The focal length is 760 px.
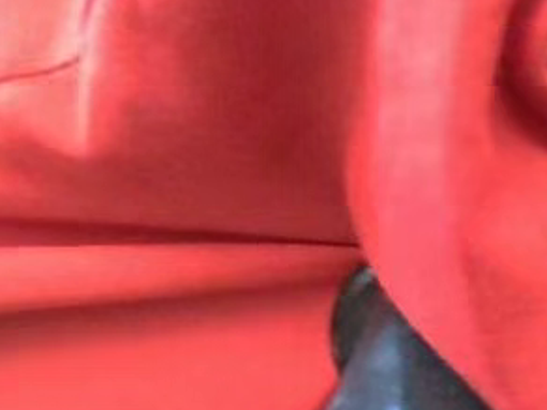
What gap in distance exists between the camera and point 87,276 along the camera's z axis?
9.9 centimetres

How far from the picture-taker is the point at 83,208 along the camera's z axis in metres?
0.098

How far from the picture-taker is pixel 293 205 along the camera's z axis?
0.298 feet

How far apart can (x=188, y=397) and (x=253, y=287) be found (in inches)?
0.64

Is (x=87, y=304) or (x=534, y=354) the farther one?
(x=87, y=304)

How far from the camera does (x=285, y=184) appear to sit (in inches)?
3.47

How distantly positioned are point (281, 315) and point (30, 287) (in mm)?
32

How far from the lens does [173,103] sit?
0.083m

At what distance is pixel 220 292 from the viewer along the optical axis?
0.323 ft

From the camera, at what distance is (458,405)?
0.055 metres

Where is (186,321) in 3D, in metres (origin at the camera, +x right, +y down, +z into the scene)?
(-0.011, 0.015, 0.100)

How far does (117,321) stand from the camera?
0.103 m

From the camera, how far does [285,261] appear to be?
0.095 metres

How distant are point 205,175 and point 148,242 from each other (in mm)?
14

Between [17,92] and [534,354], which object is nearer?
[534,354]

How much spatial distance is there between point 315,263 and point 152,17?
35 millimetres

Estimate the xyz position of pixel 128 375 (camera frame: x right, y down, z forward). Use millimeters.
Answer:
(-19, 22, 100)

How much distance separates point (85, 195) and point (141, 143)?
0.043 feet

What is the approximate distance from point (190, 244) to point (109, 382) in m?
0.022

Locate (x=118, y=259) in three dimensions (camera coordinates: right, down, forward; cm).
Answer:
(-1.9, 0.7, 9.9)
